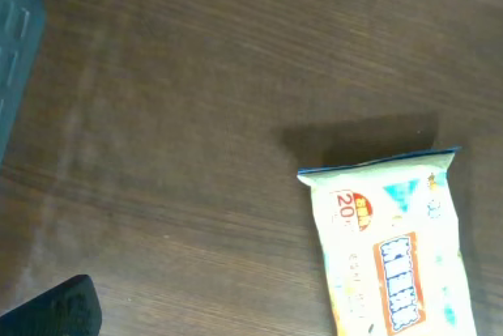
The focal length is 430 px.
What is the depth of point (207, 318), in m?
0.38
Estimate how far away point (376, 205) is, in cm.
34.6
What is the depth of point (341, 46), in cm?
37.9
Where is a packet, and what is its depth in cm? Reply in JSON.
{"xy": [384, 213], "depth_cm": 34.8}
